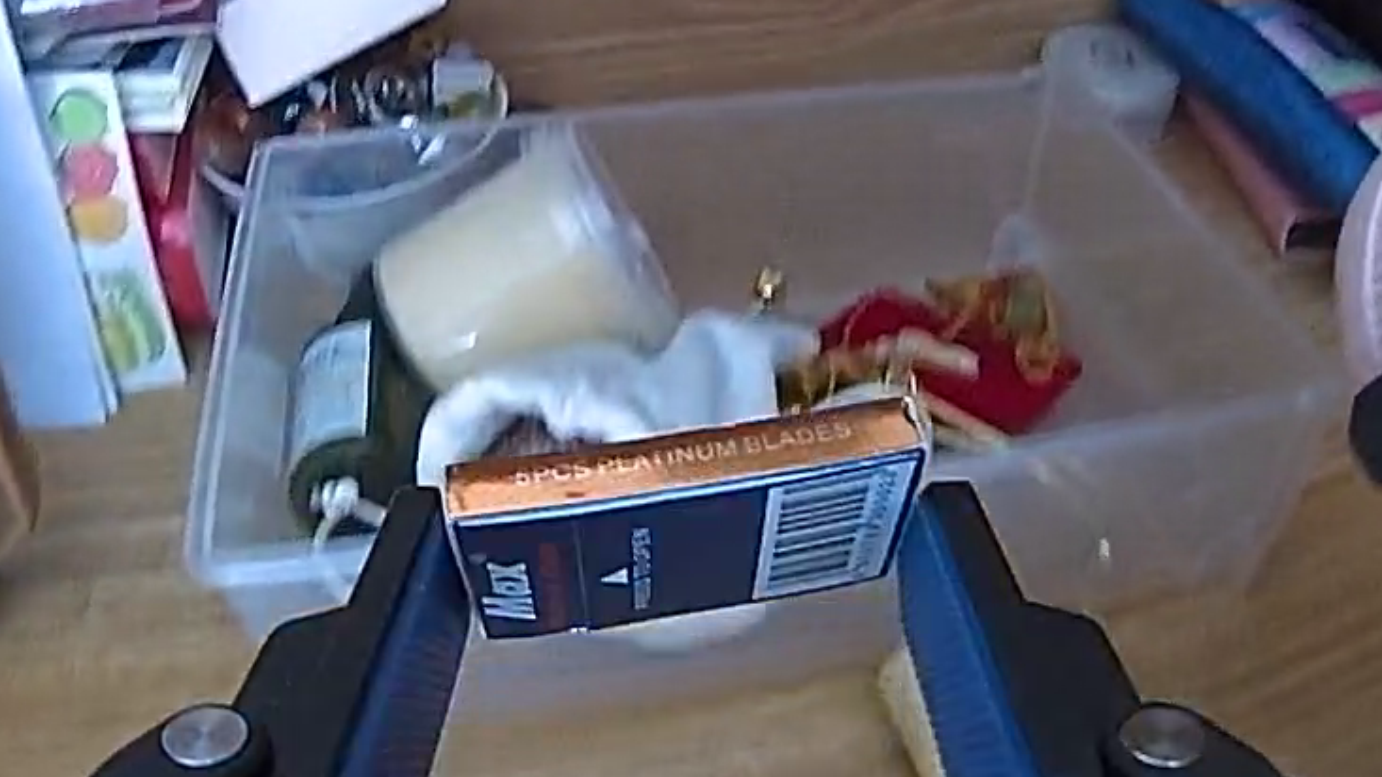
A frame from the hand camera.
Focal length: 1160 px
Tip to tip, the blade box measures about 46 millimeters.
The distance from the camera to the blade box is 109 millimeters.
